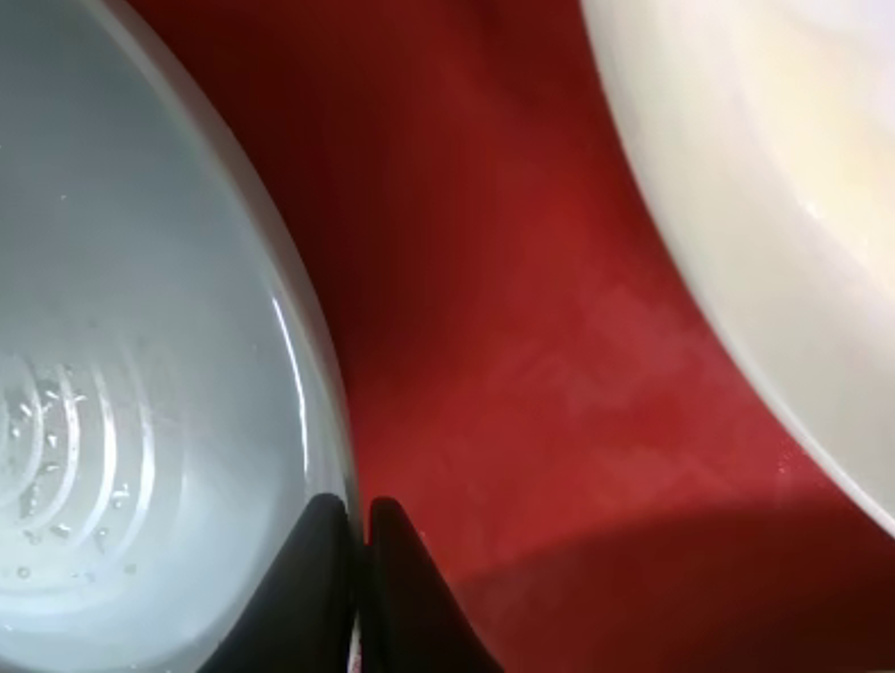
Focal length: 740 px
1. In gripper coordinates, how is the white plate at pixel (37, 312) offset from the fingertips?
0.050 m to the left; 0.015 m up; 0.030 m forward
